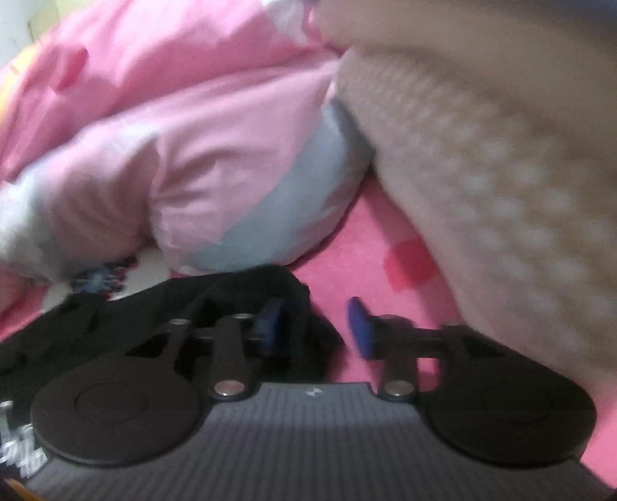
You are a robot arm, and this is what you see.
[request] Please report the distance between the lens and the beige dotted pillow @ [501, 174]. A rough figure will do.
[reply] 8 centimetres
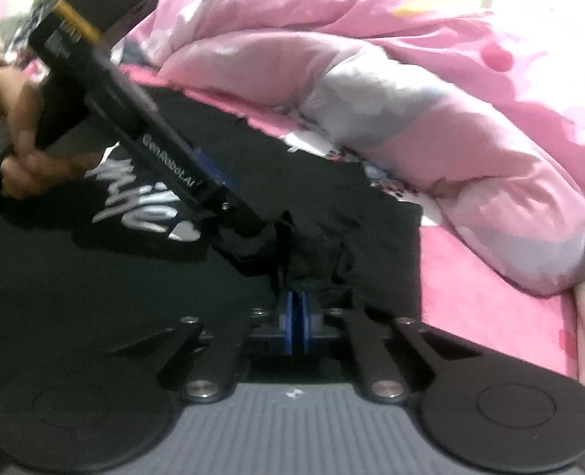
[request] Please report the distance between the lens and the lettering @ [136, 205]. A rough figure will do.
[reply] 20 centimetres
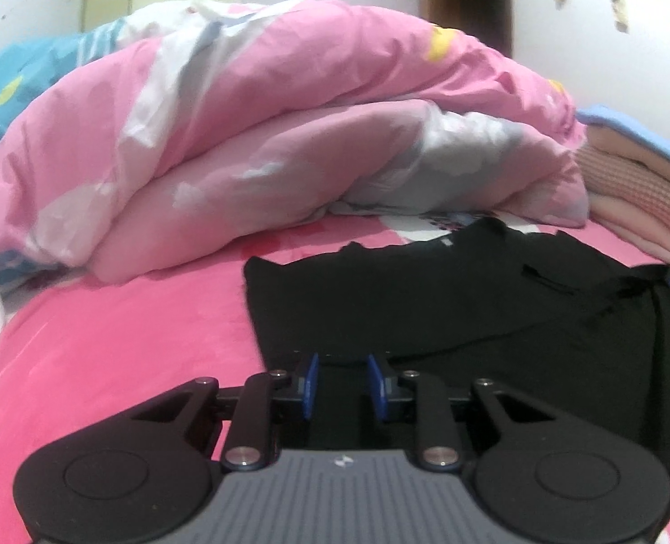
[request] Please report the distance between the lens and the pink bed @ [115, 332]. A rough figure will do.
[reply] 22 centimetres
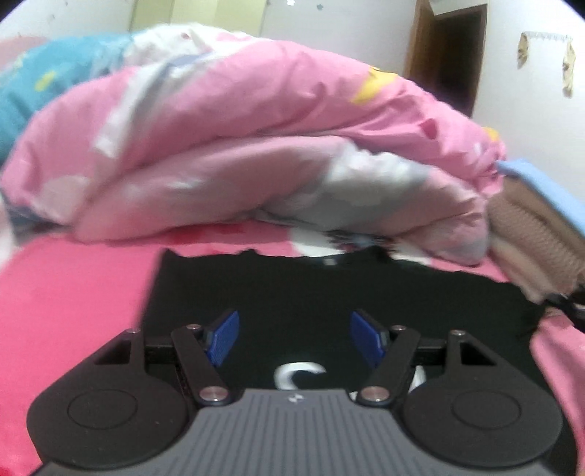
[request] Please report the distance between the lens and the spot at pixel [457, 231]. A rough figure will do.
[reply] 42 centimetres
